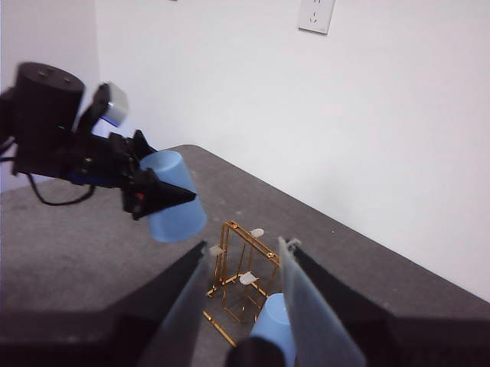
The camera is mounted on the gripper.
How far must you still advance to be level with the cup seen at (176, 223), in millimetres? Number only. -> 284
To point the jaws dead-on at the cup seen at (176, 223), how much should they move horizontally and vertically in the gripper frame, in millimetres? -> 96 left / 140 down
